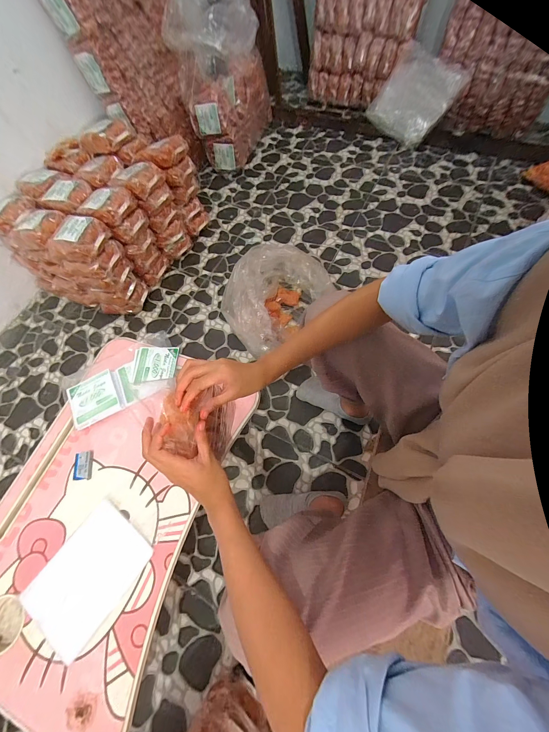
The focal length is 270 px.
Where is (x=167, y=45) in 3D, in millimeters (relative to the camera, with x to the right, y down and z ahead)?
(-341, -1018, 858)

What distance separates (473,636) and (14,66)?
172.4 centimetres

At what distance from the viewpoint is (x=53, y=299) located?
3.305 ft

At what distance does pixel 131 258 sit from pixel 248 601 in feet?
3.103

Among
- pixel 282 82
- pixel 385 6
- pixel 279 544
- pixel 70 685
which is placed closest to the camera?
pixel 279 544

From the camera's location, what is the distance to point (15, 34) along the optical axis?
0.685m

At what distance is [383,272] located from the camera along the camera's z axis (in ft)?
2.917

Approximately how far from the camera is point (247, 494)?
0.694m

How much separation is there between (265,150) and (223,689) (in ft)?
5.601

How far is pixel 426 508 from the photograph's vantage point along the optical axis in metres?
0.380

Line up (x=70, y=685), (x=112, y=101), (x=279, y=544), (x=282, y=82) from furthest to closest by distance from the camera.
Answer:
(x=282, y=82) > (x=112, y=101) > (x=70, y=685) > (x=279, y=544)

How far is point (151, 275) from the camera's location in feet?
3.162

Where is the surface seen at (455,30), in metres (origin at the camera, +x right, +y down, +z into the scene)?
(0.543, -1.004, 0.810)

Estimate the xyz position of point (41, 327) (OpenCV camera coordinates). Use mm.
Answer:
(-828, -138, 962)

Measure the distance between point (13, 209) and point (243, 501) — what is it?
1.054 metres

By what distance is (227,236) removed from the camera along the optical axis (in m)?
1.055

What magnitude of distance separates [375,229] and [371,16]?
57.7cm

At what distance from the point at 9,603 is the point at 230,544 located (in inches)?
18.05

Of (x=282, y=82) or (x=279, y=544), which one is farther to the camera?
(x=282, y=82)

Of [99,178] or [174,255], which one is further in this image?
[174,255]

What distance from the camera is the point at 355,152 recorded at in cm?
107.3

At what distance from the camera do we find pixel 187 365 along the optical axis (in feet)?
1.230

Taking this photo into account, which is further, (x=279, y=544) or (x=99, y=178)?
(x=99, y=178)
